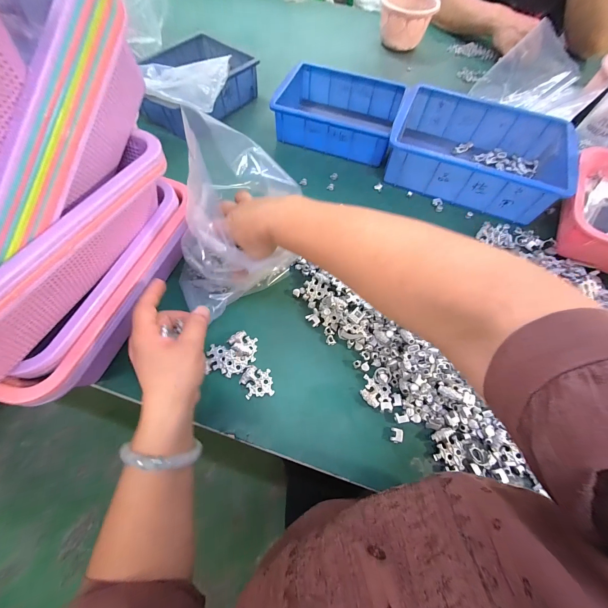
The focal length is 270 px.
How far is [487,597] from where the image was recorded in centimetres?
14.3

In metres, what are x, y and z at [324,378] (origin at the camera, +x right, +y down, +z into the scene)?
(0.027, 0.097, 0.352)

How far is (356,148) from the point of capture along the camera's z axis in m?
0.515

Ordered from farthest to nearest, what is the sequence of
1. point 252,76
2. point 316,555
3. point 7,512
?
point 7,512 → point 252,76 → point 316,555

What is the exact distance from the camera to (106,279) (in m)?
0.291

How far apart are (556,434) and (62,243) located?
338 mm

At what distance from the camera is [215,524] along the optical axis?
2.947ft

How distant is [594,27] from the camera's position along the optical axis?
649mm

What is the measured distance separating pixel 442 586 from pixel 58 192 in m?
0.373

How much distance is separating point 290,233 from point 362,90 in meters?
0.504

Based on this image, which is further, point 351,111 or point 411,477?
point 351,111

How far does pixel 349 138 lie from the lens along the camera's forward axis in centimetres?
50.5

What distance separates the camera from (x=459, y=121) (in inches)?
21.11

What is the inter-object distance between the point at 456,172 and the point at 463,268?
0.369 meters

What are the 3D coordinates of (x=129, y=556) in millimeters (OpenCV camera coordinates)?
(-142, 204, 220)

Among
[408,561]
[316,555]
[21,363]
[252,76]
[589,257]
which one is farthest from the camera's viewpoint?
[252,76]

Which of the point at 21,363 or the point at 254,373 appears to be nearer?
the point at 21,363

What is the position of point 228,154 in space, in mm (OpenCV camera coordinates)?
(-88, -174, 316)

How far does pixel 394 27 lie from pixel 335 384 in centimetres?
87.4

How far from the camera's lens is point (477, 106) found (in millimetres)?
507

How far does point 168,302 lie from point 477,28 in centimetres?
101.3

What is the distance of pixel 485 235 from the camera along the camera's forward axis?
0.450m

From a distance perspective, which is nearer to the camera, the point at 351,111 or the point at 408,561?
the point at 408,561
